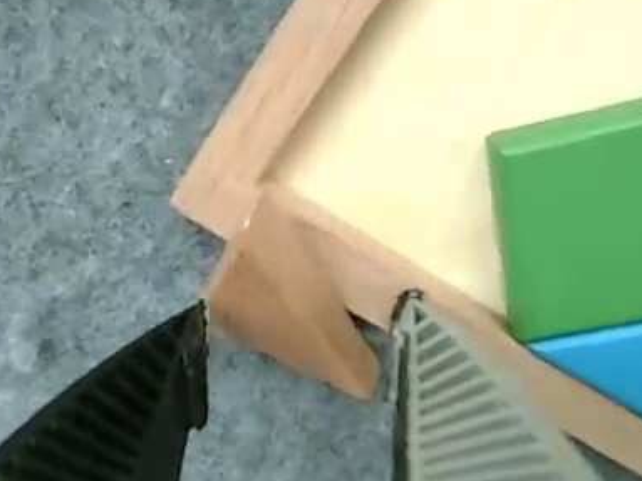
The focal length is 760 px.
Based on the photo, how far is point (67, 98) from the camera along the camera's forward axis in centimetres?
11.6

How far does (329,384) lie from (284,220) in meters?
0.04

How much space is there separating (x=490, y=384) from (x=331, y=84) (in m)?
0.05

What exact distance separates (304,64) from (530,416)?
5.6cm

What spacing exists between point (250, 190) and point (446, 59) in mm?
35

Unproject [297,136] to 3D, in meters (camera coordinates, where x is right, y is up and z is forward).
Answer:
(-0.004, 0.016, 0.118)

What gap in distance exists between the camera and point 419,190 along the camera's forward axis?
0.12 m

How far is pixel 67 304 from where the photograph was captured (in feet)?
0.43

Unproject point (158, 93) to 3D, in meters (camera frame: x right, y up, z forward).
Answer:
(-0.026, 0.023, 0.117)

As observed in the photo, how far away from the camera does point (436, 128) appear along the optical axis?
0.12m

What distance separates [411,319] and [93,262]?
0.05 metres

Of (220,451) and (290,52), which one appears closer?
(290,52)

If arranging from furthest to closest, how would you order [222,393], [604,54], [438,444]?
1. [222,393]
2. [604,54]
3. [438,444]

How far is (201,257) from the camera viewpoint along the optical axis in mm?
128

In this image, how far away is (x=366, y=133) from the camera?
119 mm

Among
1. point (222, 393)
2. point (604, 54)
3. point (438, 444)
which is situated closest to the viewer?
point (438, 444)

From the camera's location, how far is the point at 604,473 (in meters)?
0.15

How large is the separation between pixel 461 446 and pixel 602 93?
0.192 ft

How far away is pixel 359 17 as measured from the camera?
108mm

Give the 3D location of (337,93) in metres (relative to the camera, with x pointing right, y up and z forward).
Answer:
(0.003, 0.023, 0.116)

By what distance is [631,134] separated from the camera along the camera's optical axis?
11.4 centimetres

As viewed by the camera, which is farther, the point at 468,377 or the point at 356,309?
the point at 356,309
